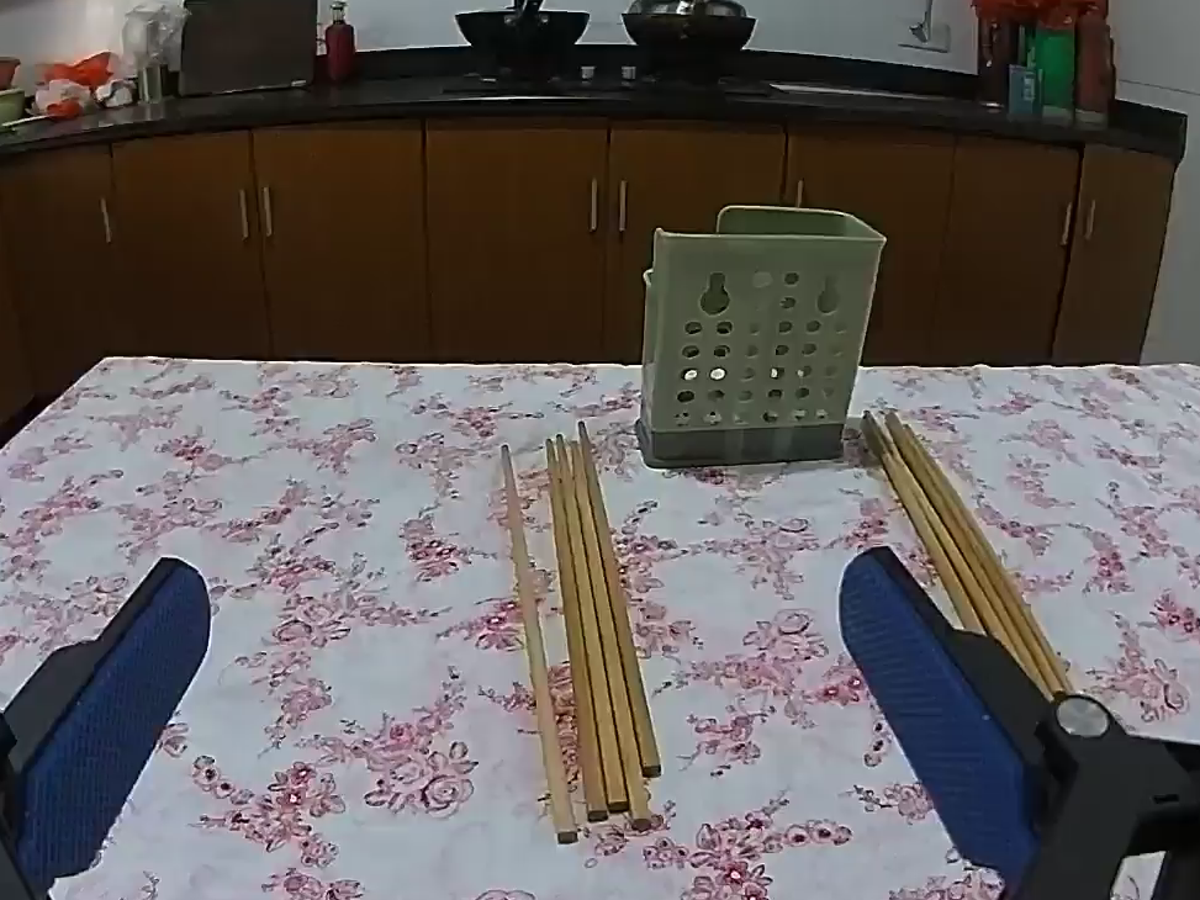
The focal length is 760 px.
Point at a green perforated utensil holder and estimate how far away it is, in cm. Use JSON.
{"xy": [757, 338], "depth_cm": 42.0}
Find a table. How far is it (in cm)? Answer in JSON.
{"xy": [283, 899], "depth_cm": 18.9}
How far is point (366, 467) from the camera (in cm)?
45.0
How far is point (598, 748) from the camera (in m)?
0.254
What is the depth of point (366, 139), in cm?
154.8
